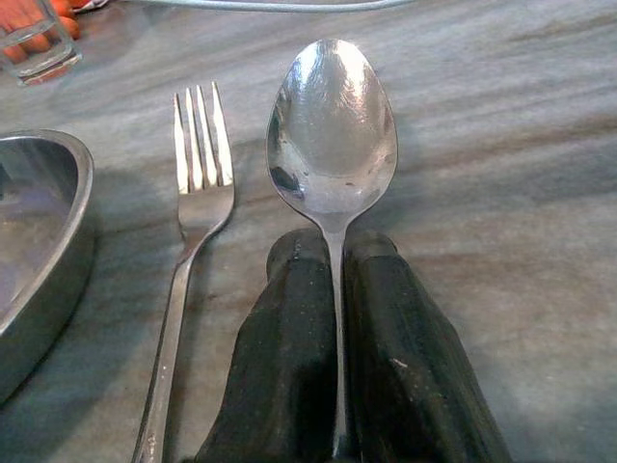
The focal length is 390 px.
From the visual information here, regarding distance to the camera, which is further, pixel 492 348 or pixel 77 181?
pixel 77 181

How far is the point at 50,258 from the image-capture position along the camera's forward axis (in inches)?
3.99

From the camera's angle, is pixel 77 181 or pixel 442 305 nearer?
pixel 442 305

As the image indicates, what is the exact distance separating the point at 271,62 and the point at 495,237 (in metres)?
0.162

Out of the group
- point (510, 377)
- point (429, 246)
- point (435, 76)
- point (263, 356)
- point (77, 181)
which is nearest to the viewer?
point (263, 356)

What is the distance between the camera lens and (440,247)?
108 mm

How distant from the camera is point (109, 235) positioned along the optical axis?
147mm

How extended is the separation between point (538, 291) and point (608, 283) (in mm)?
15

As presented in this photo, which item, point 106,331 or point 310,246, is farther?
point 106,331

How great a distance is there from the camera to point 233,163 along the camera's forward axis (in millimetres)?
159

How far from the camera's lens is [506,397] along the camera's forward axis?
80 millimetres

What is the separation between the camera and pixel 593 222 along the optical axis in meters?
0.101

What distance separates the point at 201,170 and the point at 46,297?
71 mm

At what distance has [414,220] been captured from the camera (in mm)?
116

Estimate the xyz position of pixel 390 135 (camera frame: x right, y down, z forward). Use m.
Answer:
(0.026, -0.028, 0.123)

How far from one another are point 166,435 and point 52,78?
314 millimetres

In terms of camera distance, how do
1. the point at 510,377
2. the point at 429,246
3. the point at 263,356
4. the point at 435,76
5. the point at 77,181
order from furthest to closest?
1. the point at 435,76
2. the point at 77,181
3. the point at 429,246
4. the point at 510,377
5. the point at 263,356

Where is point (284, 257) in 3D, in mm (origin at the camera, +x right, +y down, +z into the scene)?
(-5, 7, 92)

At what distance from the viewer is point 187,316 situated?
113 mm

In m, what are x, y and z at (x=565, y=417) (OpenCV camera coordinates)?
(0.050, 0.037, 0.075)

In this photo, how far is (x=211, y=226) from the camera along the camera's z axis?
0.135 meters

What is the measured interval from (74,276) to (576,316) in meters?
0.137

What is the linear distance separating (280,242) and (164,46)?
243mm
